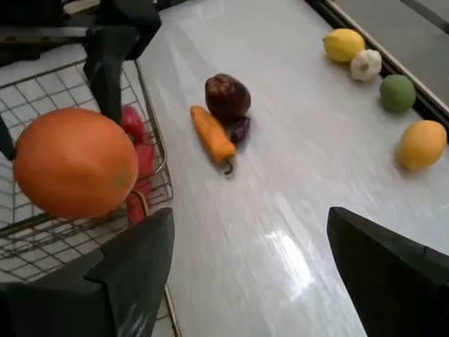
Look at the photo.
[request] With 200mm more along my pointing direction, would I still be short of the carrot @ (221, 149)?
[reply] Yes.
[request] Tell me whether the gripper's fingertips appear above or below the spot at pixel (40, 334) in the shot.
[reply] Above.
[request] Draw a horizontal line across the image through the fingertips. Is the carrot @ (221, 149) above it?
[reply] Yes.
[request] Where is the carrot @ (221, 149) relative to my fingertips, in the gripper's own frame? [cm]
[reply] Left: 1.6cm, down: 6.9cm, forward: 32.8cm.
